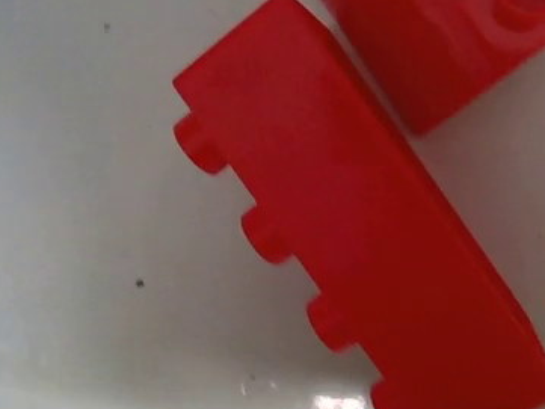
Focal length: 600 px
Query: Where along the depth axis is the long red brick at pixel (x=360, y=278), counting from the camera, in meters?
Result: ~0.08 meters
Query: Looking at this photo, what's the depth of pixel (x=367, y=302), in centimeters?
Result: ~8 centimeters
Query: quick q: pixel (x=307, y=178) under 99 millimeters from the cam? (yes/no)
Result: yes
